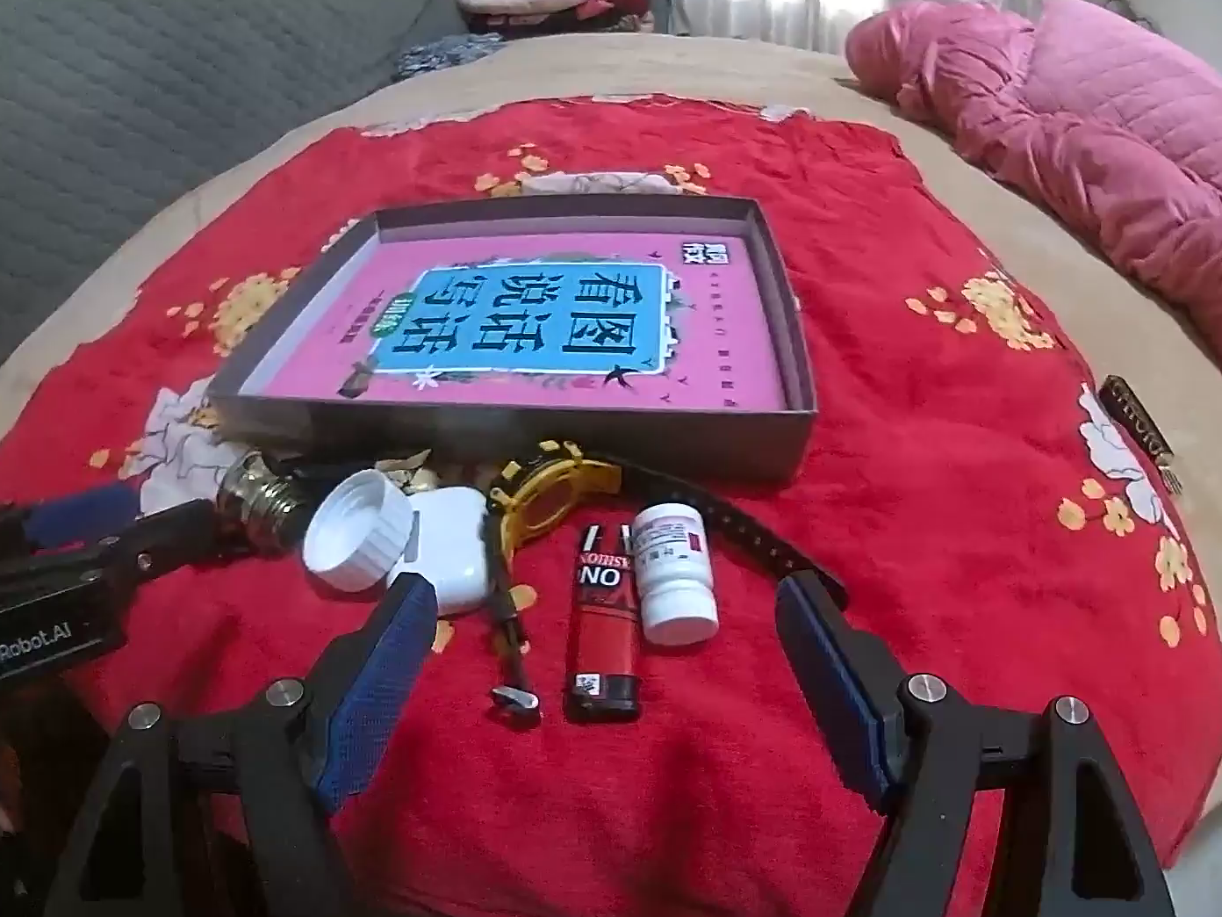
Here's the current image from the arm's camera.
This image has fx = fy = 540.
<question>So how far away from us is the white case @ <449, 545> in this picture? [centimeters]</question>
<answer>19.7 centimeters</answer>
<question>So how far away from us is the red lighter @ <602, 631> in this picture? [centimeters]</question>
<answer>17.4 centimeters</answer>
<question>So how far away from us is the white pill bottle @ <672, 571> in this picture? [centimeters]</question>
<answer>17.7 centimeters</answer>
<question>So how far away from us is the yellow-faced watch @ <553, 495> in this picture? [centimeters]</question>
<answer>21.3 centimeters</answer>
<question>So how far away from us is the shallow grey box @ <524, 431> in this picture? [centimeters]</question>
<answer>21.7 centimeters</answer>
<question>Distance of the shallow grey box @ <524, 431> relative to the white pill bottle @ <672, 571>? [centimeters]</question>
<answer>8.3 centimeters</answer>
